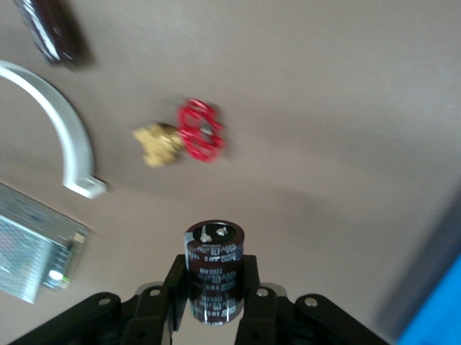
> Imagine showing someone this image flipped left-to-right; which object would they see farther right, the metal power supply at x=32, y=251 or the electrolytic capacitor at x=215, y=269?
the metal power supply
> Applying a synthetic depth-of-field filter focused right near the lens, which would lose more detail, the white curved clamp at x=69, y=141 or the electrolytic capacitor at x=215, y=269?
the white curved clamp
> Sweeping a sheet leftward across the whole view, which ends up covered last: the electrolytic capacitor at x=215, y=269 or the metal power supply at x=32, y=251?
the metal power supply
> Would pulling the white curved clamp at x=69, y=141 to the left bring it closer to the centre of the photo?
no
